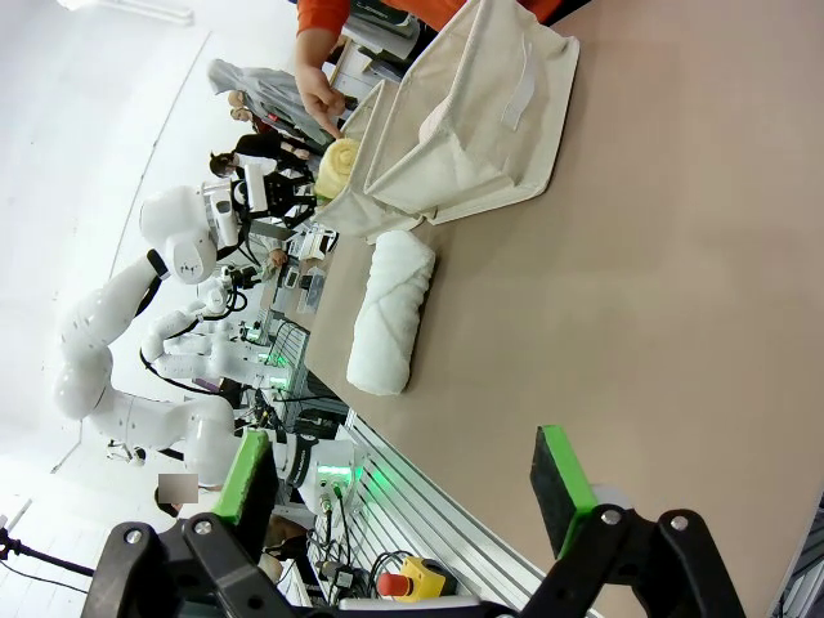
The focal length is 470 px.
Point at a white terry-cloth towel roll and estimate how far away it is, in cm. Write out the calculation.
Position in the image: (392, 317)
Edge pixels: (372, 392), (409, 230)
Apparent span = √((409 − 372)² + (392 − 230)²) = 166 px
Physical span ≈ 21.6 cm
Depth = focal length × physical span / apparent span = 470 × 21.6 / 166 = 61.2 cm
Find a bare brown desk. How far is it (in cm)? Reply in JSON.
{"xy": [668, 295], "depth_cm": 29.0}
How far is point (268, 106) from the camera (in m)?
2.575
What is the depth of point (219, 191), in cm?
71.0
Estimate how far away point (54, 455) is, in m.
3.684
